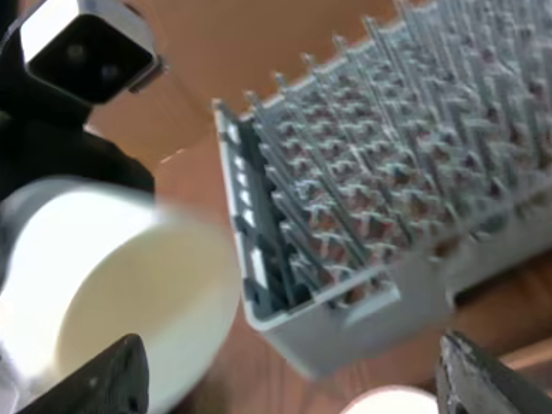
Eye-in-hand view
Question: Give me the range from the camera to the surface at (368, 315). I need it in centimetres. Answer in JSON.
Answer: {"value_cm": 41.1}

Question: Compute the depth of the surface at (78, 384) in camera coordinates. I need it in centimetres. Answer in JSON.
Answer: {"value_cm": 7.4}

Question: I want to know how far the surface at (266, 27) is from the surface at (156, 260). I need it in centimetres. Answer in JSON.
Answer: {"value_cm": 74.2}

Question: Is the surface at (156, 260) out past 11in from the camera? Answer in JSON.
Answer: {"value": false}

